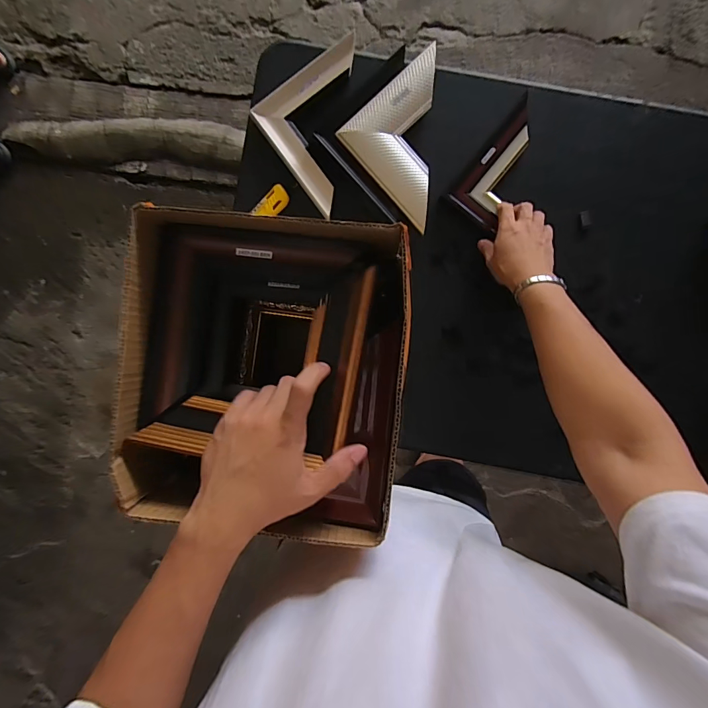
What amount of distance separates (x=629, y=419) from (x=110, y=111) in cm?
169.0

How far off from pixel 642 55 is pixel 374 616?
5.677ft

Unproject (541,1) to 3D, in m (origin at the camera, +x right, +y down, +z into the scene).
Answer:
(0.612, -1.149, 1.286)

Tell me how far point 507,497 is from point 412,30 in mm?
1597

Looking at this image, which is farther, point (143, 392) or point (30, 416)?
point (30, 416)

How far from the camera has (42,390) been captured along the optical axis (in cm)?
137.3

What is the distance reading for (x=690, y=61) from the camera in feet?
4.25

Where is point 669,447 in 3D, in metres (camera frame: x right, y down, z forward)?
(0.248, 0.074, 0.310)

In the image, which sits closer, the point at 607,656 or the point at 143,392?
the point at 607,656

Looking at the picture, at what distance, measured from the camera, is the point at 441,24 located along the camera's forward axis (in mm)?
1295

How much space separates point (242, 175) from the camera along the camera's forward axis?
623 mm

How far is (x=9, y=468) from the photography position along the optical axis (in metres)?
1.37

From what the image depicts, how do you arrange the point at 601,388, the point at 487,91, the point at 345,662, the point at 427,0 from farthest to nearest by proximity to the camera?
the point at 427,0, the point at 487,91, the point at 601,388, the point at 345,662

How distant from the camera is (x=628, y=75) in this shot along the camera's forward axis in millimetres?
1268

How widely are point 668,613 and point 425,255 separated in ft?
1.63

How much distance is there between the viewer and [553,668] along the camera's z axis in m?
0.23

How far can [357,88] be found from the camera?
0.60 metres

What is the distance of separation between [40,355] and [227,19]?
129.4 cm

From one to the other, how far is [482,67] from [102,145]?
1281 millimetres

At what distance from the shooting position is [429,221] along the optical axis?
0.60m

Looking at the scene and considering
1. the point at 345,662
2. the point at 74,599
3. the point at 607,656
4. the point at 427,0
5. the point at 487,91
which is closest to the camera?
the point at 607,656

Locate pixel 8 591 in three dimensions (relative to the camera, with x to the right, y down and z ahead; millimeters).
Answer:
(-1287, 883, 1468)
